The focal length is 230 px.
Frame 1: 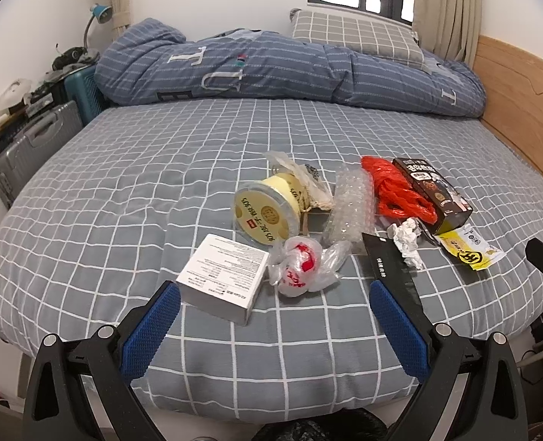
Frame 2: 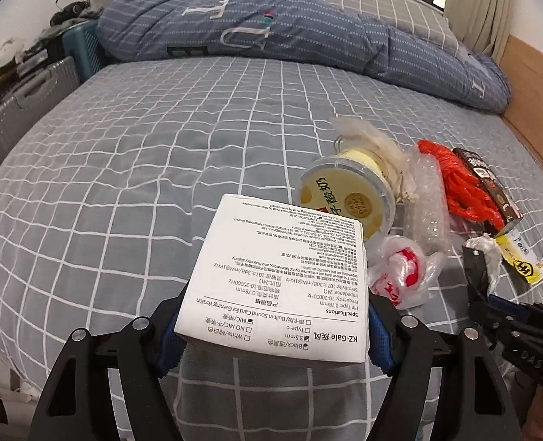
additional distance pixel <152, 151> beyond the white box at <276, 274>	18 centimeters
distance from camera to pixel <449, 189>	24 centimeters
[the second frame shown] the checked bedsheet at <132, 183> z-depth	23 centimeters
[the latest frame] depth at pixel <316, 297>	8 centimeters
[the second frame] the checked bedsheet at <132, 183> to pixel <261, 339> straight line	24 centimeters
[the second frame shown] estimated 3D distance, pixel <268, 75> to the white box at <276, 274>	58 centimeters
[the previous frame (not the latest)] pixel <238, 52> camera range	66 centimeters
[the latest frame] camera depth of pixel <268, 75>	51 centimeters
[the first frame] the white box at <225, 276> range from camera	21 centimeters
